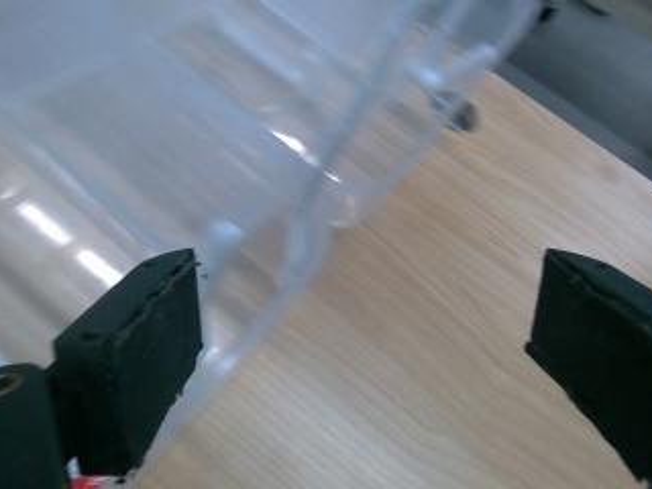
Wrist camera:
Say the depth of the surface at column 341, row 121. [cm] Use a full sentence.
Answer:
The depth of the surface at column 341, row 121 is 36.6 centimeters.
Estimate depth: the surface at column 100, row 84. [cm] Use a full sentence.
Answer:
In camera coordinates, the surface at column 100, row 84 has a depth of 32.5 centimeters.
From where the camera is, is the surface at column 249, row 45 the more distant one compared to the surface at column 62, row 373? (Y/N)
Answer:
Y
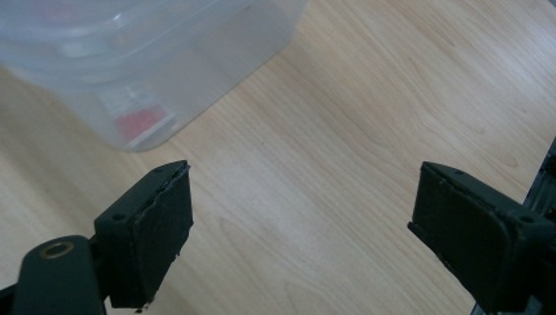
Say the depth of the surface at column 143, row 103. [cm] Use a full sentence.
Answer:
The depth of the surface at column 143, row 103 is 19.4 centimeters.
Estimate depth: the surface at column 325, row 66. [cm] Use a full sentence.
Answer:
In camera coordinates, the surface at column 325, row 66 has a depth of 24.4 centimeters.
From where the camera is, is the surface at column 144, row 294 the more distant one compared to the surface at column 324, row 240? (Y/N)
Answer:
N
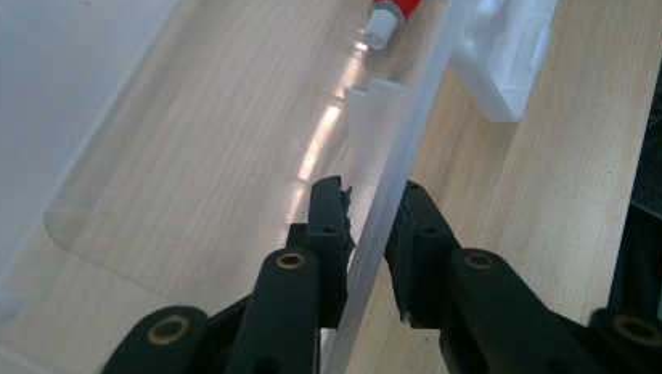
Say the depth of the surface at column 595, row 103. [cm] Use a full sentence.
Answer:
The depth of the surface at column 595, row 103 is 18.4 centimeters.
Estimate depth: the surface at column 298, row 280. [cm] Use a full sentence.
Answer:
In camera coordinates, the surface at column 298, row 280 has a depth of 6.7 centimeters.
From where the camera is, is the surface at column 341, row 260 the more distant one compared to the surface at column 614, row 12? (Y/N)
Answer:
N
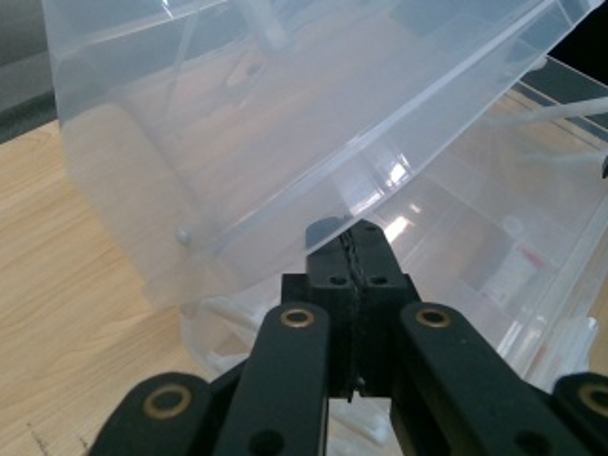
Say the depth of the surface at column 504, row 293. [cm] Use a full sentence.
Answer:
The depth of the surface at column 504, row 293 is 37.4 centimeters.
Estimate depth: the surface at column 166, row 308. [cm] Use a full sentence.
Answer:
In camera coordinates, the surface at column 166, row 308 has a depth of 32.9 centimeters.
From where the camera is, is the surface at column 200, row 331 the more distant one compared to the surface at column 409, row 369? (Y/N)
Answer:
Y
